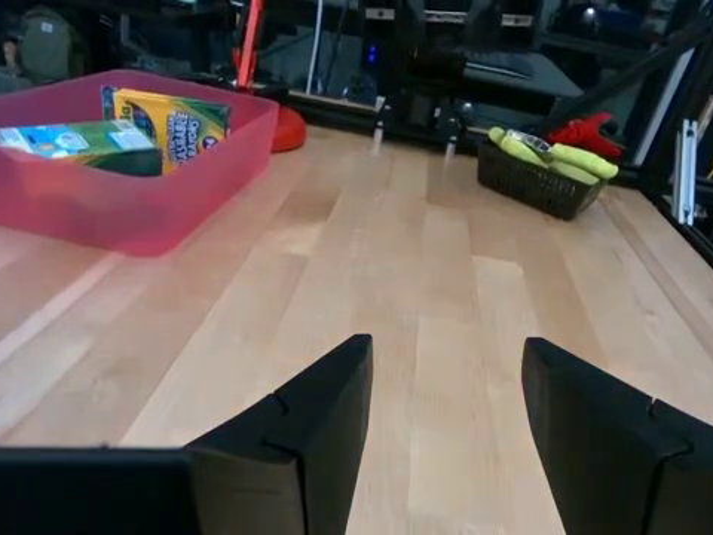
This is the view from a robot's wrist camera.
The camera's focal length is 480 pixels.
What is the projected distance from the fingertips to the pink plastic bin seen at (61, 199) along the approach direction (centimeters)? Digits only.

23.3

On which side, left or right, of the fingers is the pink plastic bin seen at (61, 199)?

left

